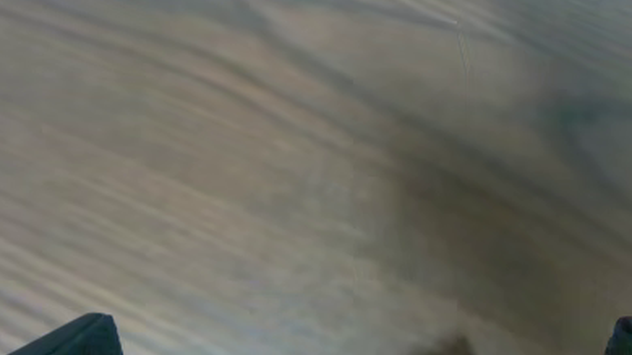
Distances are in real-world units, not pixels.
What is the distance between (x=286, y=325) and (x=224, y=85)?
0.133 m

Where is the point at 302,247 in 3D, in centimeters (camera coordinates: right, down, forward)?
(-0.6, 3.4, 26.5)

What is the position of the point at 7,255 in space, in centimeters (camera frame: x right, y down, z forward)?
(-15.4, 3.9, 27.7)

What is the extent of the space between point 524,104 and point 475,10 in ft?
0.210

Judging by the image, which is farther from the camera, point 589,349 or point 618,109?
point 618,109

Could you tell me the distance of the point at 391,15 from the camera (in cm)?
30.0

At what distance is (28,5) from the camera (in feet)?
1.058

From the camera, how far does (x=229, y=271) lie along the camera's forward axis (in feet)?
0.869

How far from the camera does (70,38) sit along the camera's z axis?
12.31 inches

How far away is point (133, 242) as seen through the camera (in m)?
0.274

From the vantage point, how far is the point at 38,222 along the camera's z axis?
281 millimetres

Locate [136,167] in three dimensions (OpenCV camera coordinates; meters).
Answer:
(-0.093, -0.005, 0.285)

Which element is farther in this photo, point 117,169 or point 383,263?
point 117,169

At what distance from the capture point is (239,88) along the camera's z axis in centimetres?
29.4

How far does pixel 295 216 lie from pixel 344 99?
0.069 metres

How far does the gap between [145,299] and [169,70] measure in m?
0.125

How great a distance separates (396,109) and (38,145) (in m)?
0.194

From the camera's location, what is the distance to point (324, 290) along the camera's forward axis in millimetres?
258

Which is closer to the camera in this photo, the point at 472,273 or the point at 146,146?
the point at 472,273

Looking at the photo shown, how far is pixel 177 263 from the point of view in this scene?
0.268m

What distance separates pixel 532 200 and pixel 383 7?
13.8 centimetres
